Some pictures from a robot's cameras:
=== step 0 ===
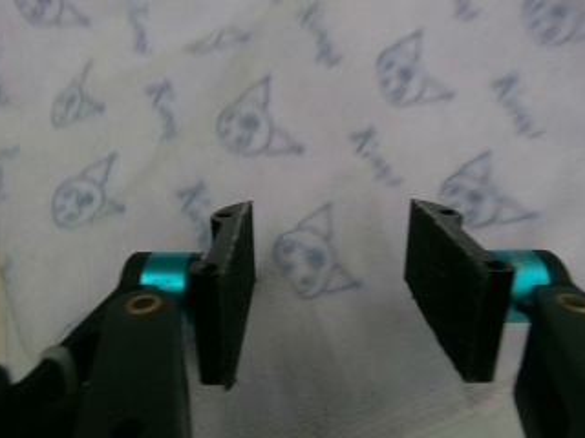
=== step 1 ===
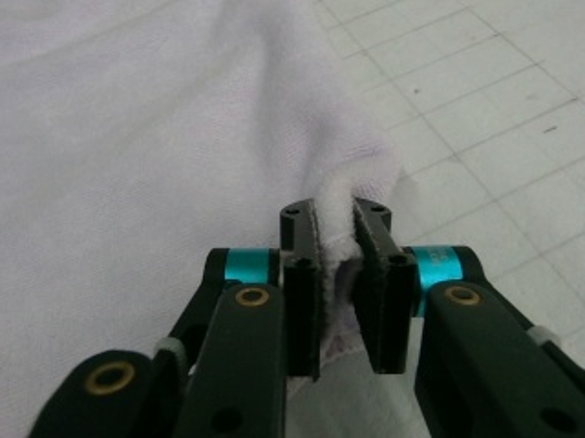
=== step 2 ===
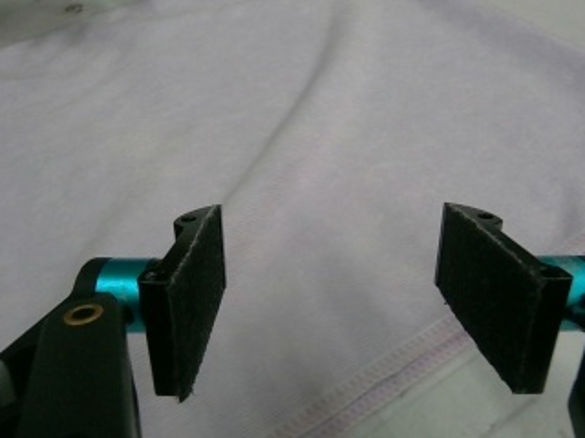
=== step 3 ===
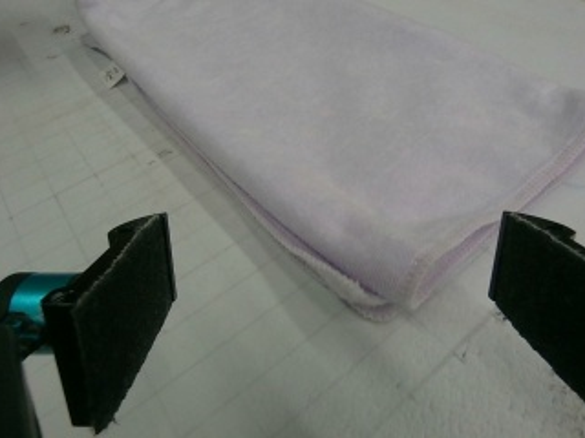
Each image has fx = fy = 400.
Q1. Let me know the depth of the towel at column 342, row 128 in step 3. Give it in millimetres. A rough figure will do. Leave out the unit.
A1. 231

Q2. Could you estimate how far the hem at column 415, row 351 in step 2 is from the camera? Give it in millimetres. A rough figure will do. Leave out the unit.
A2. 141

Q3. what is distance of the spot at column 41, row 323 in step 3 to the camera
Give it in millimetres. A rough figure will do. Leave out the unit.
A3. 67

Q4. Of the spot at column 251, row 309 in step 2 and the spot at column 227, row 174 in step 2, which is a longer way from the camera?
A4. spot at column 227, row 174 in step 2

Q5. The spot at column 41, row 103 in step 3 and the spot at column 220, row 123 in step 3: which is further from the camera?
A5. spot at column 41, row 103 in step 3

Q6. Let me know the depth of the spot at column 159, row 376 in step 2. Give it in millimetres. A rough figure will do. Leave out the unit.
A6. 69

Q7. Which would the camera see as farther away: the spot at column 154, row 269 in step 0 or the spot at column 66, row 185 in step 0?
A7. spot at column 66, row 185 in step 0

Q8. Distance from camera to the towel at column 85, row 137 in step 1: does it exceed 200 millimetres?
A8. No.

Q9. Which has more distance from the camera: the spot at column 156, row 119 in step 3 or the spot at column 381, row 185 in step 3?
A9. spot at column 156, row 119 in step 3

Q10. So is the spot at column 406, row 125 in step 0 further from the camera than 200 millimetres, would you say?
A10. No.

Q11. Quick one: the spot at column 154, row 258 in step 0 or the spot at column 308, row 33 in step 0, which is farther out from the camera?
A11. spot at column 308, row 33 in step 0

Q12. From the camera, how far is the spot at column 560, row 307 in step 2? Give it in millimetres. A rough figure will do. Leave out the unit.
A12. 67

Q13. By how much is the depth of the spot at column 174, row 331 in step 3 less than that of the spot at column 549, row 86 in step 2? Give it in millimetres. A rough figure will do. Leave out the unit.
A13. 59

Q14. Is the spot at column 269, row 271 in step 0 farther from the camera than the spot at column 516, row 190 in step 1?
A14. Yes.

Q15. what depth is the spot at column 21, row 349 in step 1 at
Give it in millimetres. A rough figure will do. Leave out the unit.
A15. 110

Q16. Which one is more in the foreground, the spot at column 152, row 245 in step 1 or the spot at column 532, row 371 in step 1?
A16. spot at column 532, row 371 in step 1

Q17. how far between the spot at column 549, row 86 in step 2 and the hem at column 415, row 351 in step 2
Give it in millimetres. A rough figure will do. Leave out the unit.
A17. 175

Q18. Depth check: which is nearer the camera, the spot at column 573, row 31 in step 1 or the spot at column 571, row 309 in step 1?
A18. spot at column 571, row 309 in step 1

